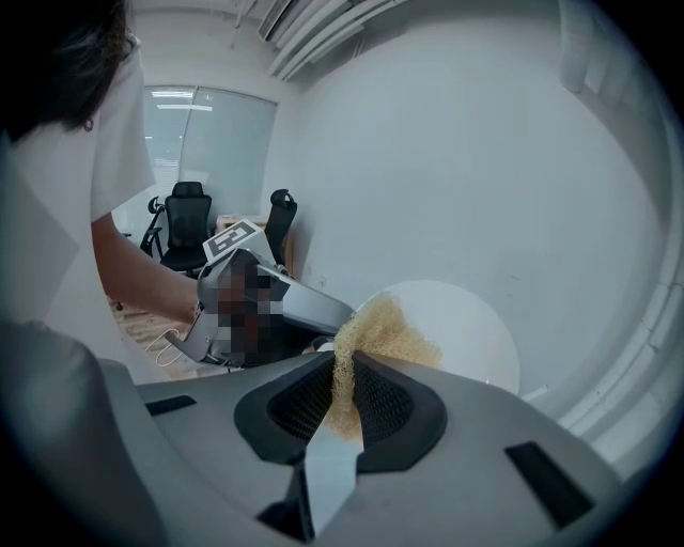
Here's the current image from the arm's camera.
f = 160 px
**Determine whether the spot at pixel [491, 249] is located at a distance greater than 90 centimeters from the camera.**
no

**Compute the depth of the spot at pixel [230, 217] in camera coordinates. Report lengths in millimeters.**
Estimated at 1363 millimeters.

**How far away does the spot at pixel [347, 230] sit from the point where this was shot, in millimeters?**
Approximately 1175 millimeters.

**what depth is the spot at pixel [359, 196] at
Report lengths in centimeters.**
104.8 centimeters, roughly.

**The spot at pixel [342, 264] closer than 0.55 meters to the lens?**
no

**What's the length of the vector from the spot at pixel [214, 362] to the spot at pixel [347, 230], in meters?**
My estimate is 1.146 meters.

